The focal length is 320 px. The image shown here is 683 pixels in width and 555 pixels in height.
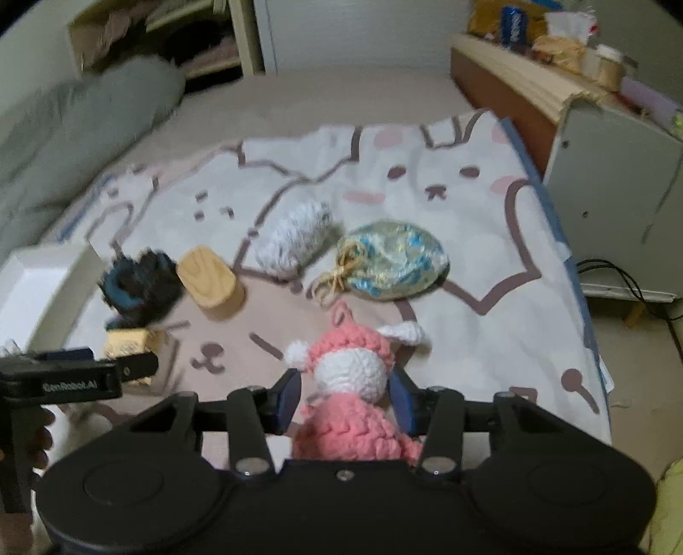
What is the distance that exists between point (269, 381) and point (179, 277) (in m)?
0.14

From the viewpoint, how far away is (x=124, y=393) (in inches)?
8.54

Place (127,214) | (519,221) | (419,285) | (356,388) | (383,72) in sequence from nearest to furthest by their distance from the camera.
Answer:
(356,388)
(419,285)
(519,221)
(127,214)
(383,72)

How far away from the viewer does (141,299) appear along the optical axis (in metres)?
0.24

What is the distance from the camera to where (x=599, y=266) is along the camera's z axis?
0.33 metres

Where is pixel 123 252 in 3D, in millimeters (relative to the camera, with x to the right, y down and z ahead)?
(-295, -58, 336)

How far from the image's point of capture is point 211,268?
268 millimetres

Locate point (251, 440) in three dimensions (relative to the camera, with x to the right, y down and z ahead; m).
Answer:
(-0.022, 0.033, 0.065)

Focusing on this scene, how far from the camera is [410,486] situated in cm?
5.1

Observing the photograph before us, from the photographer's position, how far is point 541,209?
0.842 ft

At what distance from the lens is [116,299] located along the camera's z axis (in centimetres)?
23.2

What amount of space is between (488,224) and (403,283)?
0.367ft

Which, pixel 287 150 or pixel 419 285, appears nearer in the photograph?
pixel 419 285

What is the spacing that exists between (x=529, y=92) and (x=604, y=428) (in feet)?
1.12

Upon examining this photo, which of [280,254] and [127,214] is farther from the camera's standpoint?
[127,214]

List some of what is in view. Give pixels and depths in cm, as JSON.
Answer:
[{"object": "grey panel", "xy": [614, 201], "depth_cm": 25.4}, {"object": "pink-white crochet doll", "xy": [354, 384], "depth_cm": 12.8}]

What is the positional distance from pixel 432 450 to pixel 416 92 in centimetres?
73.6

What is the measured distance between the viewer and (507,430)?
66 millimetres
